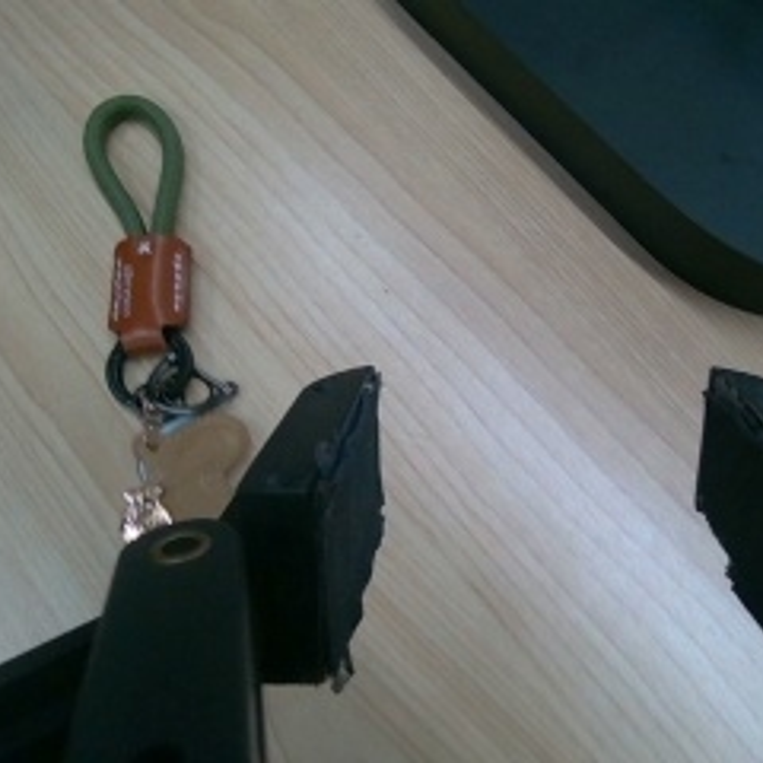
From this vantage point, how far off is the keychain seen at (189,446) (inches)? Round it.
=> 8 in.
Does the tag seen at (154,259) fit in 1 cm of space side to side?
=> No.
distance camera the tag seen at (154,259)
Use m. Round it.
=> 0.22 m.
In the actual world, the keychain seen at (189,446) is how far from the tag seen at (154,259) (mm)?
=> 64 mm.
